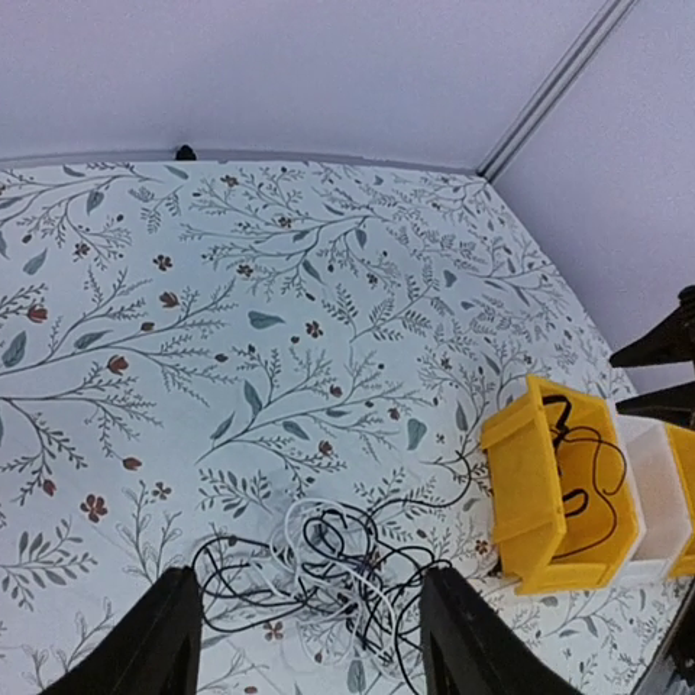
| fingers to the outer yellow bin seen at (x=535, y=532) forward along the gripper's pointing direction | 0.18 metres |
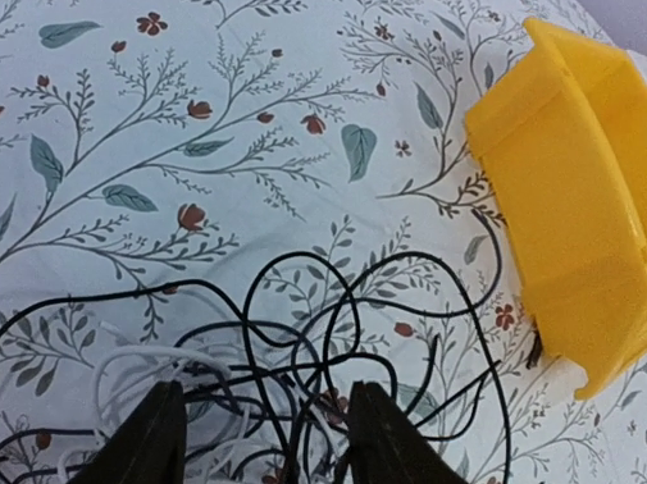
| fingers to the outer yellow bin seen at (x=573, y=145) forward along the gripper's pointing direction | 0.09 metres |
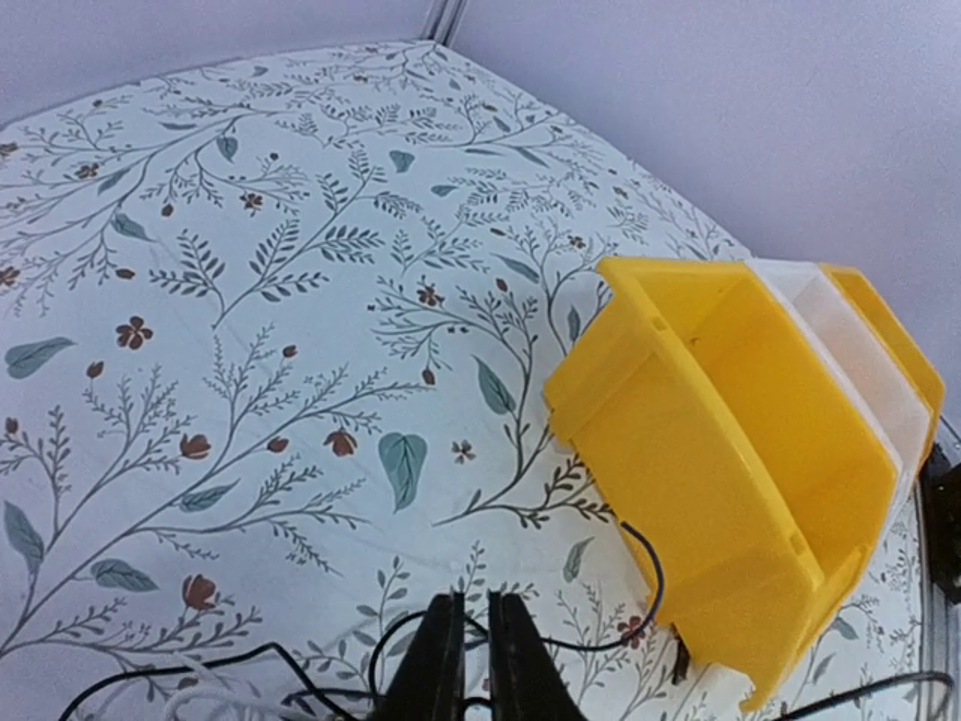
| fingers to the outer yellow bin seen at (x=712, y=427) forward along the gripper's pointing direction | 0.07 metres |
